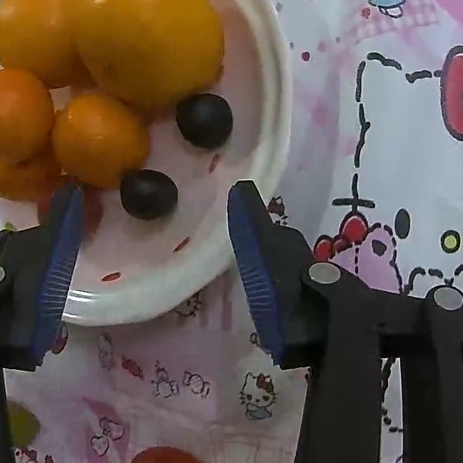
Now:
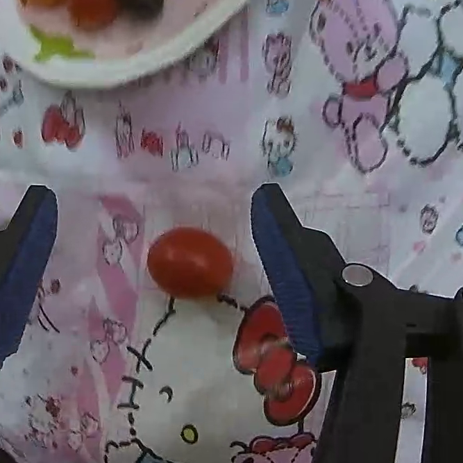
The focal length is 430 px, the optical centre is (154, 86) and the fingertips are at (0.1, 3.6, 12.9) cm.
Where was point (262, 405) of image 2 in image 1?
out of view
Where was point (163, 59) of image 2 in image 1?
[140, 309]
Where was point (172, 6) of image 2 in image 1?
[150, 232]
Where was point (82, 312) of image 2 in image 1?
out of view
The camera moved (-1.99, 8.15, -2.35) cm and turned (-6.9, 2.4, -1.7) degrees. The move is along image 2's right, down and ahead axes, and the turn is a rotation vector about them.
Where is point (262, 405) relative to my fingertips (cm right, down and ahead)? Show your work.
In image 1: out of view, so can't triangulate
Depth by eye ≈ 13.2 cm
Right of the camera ≈ 4.3 cm
Down from the camera ≈ 12.7 cm
Offset = (right, down, depth) - fingertips = (4.3, 12.7, 13.2) - (0.1, 3.6, 12.9) = (4.2, 9.1, 0.3) cm
Between the fingers? no
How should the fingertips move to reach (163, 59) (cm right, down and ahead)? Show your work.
In image 1: (140, 309)
Lens distortion: too large to triangulate
Depth by eye ≈ 18.8 cm
Right of the camera = (x - centre x) × depth / focal length = (163 - 154) × 18.8 / 430 = 0.4 cm
Down from the camera = (y - centre y) × depth / focal length = (59 - 86) × 18.8 / 430 = -1.2 cm
Offset = (right, down, depth) - fingertips = (0.4, -1.2, 18.8) - (0.1, 3.6, 12.9) = (0.3, -4.8, 5.9) cm
Between the fingers? no
